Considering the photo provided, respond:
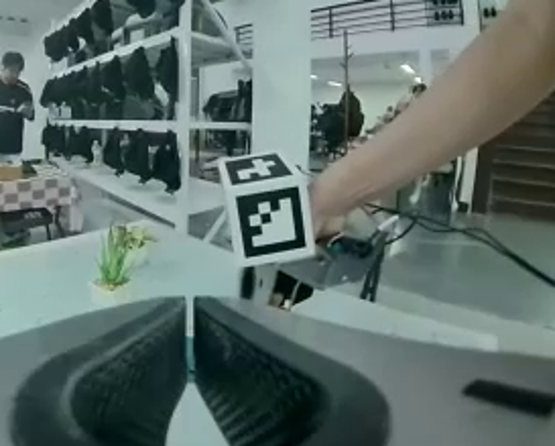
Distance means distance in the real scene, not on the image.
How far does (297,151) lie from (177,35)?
0.845 m

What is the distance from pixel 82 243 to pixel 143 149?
84.7 centimetres

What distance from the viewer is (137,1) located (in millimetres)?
1113

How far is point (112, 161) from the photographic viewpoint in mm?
1490

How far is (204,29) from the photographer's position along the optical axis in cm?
130.6

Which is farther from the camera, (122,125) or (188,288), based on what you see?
(122,125)

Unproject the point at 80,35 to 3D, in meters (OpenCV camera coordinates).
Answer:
(-1.319, -1.267, 1.534)

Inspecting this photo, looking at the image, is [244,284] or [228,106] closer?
[244,284]

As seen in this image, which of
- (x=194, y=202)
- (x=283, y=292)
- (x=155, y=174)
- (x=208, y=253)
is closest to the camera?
(x=283, y=292)

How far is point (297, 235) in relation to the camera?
0.840ft

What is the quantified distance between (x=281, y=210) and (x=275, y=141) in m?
1.363

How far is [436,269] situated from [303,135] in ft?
3.814

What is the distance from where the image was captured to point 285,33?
53.45 inches

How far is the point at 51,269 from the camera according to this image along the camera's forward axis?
1.594 feet

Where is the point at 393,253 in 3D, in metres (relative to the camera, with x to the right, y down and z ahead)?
(0.768, 0.215, 2.140)

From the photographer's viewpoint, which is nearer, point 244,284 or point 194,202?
point 244,284

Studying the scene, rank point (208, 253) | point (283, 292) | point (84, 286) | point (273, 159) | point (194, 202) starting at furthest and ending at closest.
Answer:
1. point (194, 202)
2. point (208, 253)
3. point (84, 286)
4. point (283, 292)
5. point (273, 159)

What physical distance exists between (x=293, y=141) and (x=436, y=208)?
2052mm

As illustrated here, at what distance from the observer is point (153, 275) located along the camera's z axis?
1.779 ft

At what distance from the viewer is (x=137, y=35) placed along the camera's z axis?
1.411 meters

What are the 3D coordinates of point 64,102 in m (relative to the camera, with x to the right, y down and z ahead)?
(-1.619, -0.877, 1.833)

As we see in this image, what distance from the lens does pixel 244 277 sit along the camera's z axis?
0.339 meters

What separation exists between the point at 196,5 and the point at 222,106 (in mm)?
589
